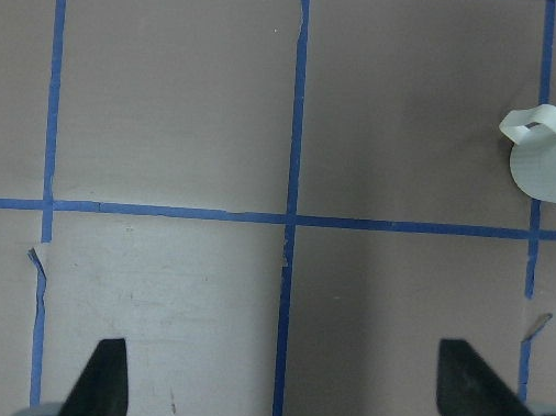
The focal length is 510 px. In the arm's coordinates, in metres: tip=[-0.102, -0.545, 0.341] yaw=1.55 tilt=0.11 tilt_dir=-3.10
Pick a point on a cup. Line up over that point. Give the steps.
Cup: pixel (547, 158)
Spot straight below the gripper: (254, 228)
Gap right in the picture ~ 0.248 m
Gap up in the picture ~ 0.066 m
Picture right, in the arm's axes = (cos(yaw), sin(yaw)) = (cos(1.55), sin(1.55)) = (0.021, 1.000)
Picture up, in the arm's axes = (-sin(yaw), cos(yaw)) = (-1.000, 0.021)
Move = gap right * picture right + gap up * picture up = 0.248 * (0.021, 1.000) + 0.066 * (-1.000, 0.021) = (-0.061, 0.249) m
New position = tip + move = (-0.102, -0.545) + (-0.061, 0.249) = (-0.163, -0.296) m
Distance to move = sqrt((-0.061)**2 + 0.249**2) = 0.256 m
Already lined up (within 0.02 m)? 0.256 >= 0.02, so no
